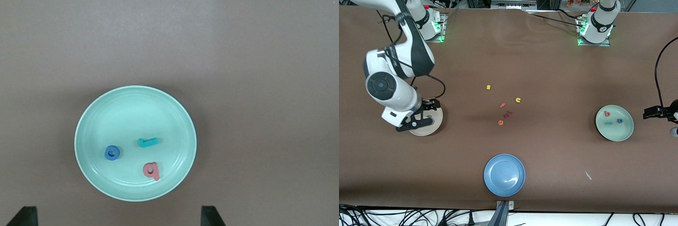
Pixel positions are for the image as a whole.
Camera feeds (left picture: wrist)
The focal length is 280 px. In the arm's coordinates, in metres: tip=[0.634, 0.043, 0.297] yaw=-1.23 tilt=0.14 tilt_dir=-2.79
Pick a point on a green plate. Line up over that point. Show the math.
Green plate: at (96, 118)
Going straight down, the gripper lands at: (131, 103)
Offset right in the picture: about -0.057 m
Offset up in the picture: about -0.023 m
Picture right, in the arm's axes = (cos(yaw), sin(yaw)) = (cos(-1.23), sin(-1.23)) = (0.334, -0.942)
Picture up, in the arm's axes = (-sin(yaw), cos(yaw)) = (0.942, 0.334)
Move = offset right * picture right + offset up * picture up = -0.057 * (0.334, -0.942) + (-0.023) * (0.942, 0.334) = (-0.041, 0.046) m
Goal = tip + move = (0.634, 0.043) + (-0.041, 0.046) = (0.593, 0.089) m
Distance to move = sqrt((-0.041)^2 + 0.046^2) = 0.062 m
Lined up before the move (within 0.02 m)? 0.062 >= 0.02, so no
